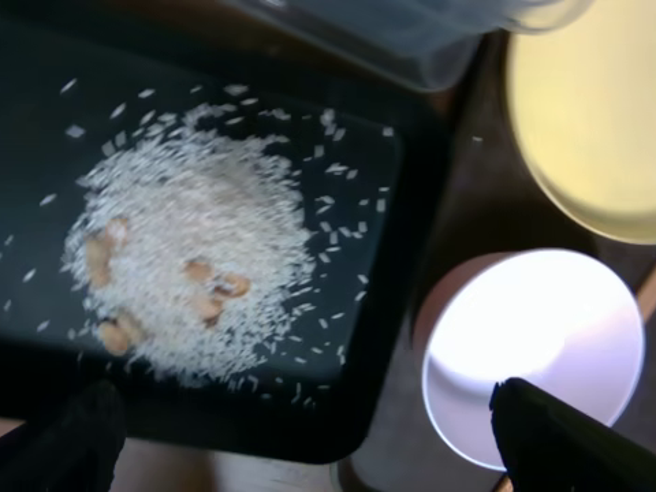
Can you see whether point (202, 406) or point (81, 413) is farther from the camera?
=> Point (202, 406).
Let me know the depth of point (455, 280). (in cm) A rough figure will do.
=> Approx. 24 cm.
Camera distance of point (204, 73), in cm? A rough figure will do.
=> Approx. 21 cm.
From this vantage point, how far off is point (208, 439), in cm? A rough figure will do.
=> Approx. 22 cm.
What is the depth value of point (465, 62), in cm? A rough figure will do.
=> Approx. 23 cm.
